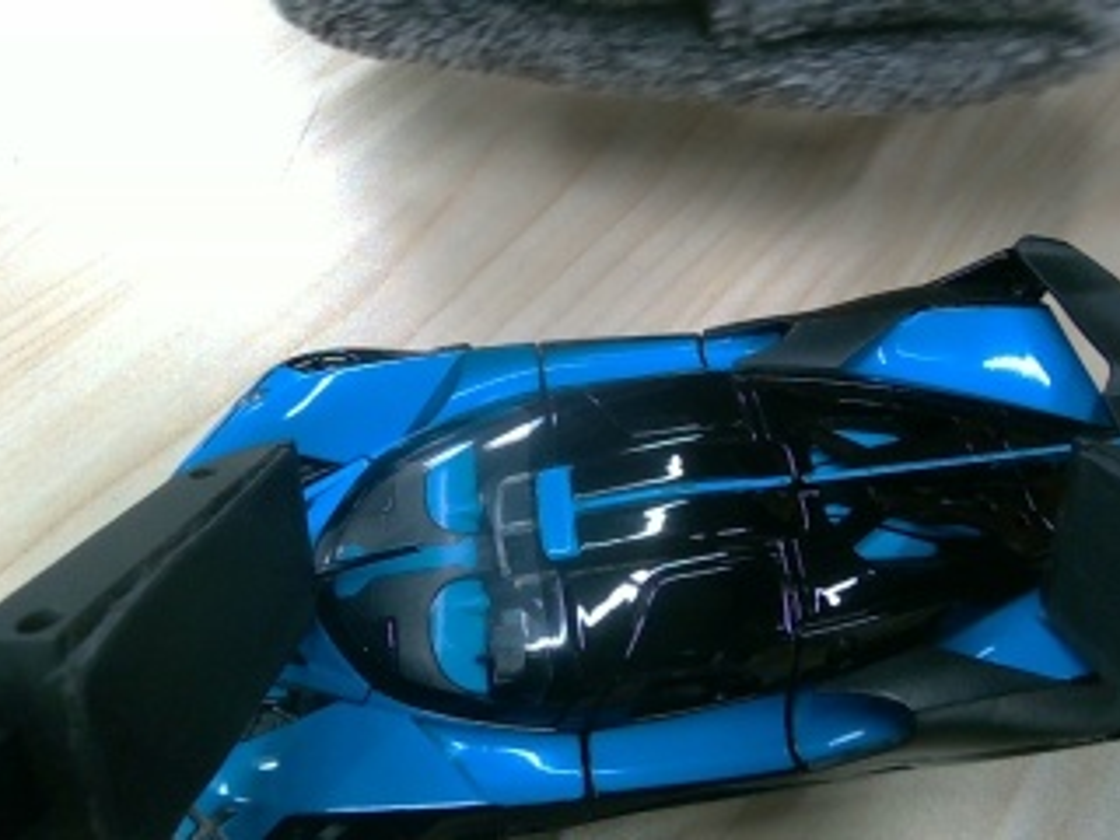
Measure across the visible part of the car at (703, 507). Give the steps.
Real size ≈ 6.1 cm
Edge pixels: (676, 337), (748, 790)
Size in the image = √((748 − 676)² + (790 − 337)²) = 459 px
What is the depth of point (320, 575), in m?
0.095
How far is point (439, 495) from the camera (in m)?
0.100
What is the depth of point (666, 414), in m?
0.096
